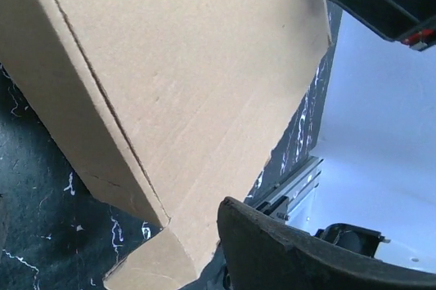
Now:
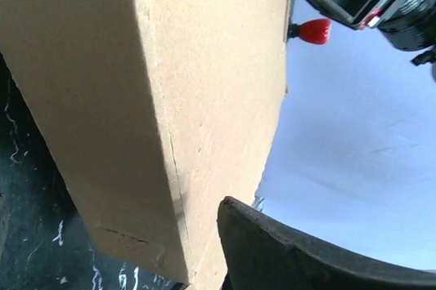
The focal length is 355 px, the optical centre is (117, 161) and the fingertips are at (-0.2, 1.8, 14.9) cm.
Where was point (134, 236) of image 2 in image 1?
[109, 181]
